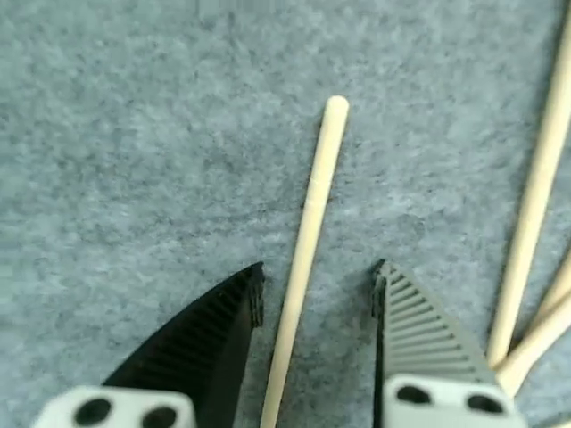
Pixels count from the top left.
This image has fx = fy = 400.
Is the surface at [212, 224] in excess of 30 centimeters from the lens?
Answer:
No
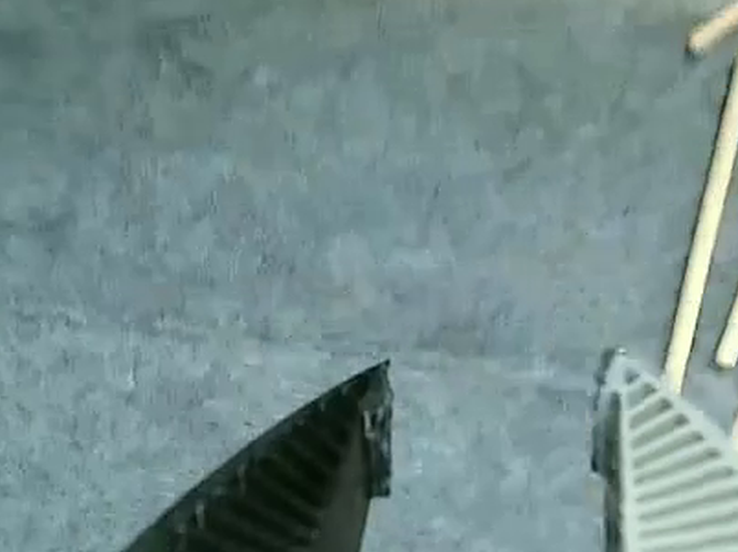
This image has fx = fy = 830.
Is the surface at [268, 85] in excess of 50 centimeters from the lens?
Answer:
No
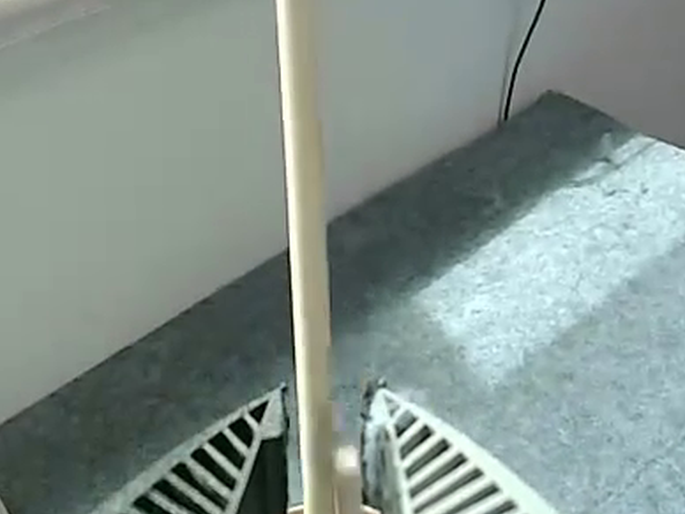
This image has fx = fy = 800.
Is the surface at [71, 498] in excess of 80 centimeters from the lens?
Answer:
No
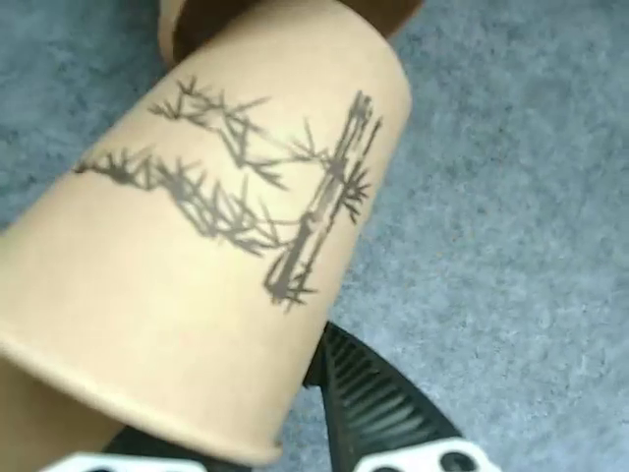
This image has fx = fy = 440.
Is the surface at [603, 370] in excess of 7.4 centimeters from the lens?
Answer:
Yes
